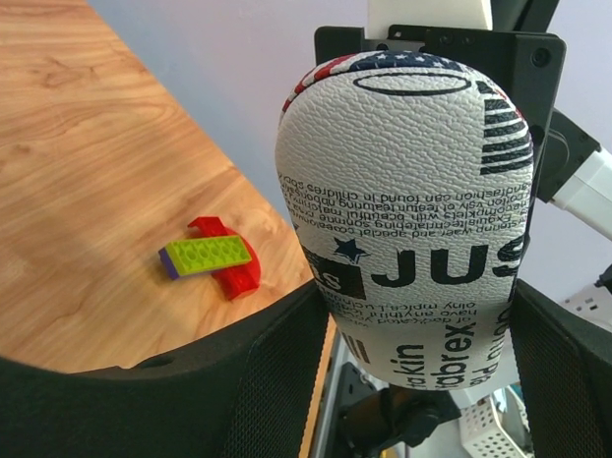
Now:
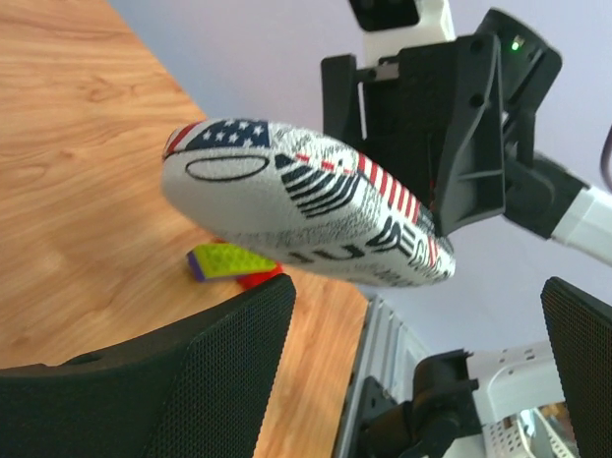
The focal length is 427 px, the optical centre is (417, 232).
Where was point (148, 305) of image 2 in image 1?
[120, 307]
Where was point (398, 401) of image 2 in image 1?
[376, 387]
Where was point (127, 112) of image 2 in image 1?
[87, 97]
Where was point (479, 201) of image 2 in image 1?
moved
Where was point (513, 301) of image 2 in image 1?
hidden
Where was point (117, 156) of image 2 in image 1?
[79, 148]
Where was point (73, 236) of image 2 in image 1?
[35, 239]
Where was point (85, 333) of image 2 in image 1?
[54, 342]
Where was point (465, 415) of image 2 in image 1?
[443, 406]
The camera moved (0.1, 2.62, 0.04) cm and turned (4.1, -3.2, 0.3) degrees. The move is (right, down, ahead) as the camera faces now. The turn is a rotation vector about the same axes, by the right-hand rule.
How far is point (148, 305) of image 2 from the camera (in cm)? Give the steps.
Match in image 1: (120, 307)
Lens distortion: small
With the camera's turn undone = (120, 307) rotated by (-4.1, 3.2, -0.3) degrees = (150, 337)
Disparity in y = 337 - 305 = 32 px
Pixels from centre = 337 - 232 = 105 px
Depth = (focal length * move down - pixels from centre * move ahead) / disparity = (427 * 2.62 - 105 * 0.04) / 32 = (1118.74 - 4.2) / 32 = 1114.54 / 32 = 34.8 cm
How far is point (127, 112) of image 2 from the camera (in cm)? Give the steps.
Match in image 1: (87, 97)
Lens distortion: small
With the camera's turn undone = (87, 97) rotated by (-4.1, 3.2, -0.3) degrees = (129, 136)
Disparity in y = 136 - 112 = 24 px
Pixels from centre = 136 - 232 = -96 px
Depth = (focal length * move down - pixels from centre * move ahead) / disparity = (427 * 2.62 - (-96) * 0.04) / 24 = (1118.74 - (-3.84)) / 24 = 1122.58 / 24 = 46.8 cm
